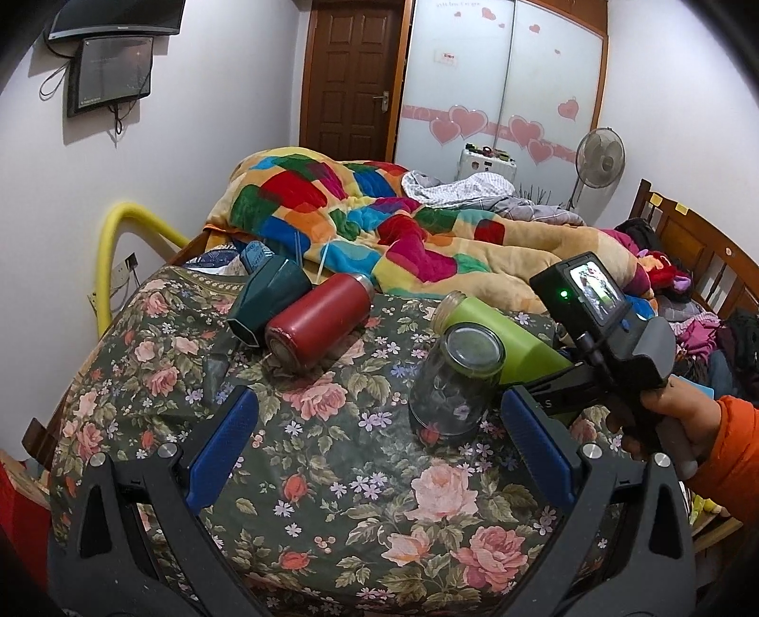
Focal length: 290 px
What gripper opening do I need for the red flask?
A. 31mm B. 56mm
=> B
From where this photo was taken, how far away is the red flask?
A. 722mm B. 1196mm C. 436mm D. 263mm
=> D
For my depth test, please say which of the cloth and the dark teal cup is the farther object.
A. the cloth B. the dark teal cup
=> B
